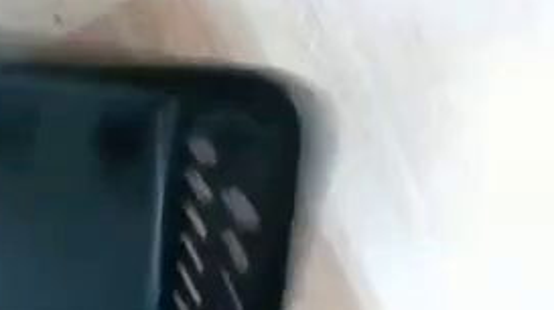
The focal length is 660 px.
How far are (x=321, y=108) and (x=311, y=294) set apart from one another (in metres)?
0.043

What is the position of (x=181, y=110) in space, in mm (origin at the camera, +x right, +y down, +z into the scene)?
(-17, -8, 114)

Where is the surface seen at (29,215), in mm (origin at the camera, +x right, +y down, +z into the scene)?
(-44, 11, 113)

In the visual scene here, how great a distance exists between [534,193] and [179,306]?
0.259 feet

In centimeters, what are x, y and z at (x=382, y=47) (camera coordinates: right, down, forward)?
(1.9, -2.0, 13.1)

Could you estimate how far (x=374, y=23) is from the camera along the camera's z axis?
129 millimetres

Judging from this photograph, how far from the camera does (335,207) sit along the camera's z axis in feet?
0.463

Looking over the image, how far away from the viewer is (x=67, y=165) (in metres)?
0.112

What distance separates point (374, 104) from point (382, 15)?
0.055 feet

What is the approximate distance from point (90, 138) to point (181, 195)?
0.019 metres

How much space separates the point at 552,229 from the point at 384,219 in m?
0.037

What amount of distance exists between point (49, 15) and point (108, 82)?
0.061ft

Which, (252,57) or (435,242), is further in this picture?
(435,242)

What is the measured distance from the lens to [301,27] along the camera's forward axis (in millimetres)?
127

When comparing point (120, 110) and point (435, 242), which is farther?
point (435, 242)

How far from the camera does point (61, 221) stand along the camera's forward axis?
11.4 cm

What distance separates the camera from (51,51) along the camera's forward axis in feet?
0.379

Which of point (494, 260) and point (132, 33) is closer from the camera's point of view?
point (132, 33)

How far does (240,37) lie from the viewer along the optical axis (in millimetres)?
126

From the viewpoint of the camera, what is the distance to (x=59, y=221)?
0.114 m

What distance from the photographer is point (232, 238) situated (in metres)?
0.104
